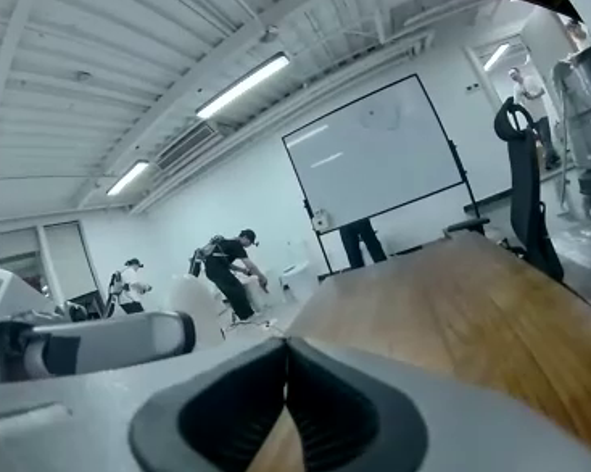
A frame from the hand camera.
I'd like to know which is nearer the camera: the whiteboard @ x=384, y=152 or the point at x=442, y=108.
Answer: the whiteboard @ x=384, y=152
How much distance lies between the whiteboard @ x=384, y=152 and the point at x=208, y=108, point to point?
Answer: 6.3 ft
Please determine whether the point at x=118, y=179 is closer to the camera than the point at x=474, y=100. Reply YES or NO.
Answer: NO
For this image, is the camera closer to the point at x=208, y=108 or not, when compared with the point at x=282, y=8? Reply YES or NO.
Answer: NO
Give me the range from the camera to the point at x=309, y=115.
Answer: 10.8 ft
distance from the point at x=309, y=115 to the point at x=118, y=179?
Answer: 10.0 ft
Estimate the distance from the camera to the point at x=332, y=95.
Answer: 10.2 ft
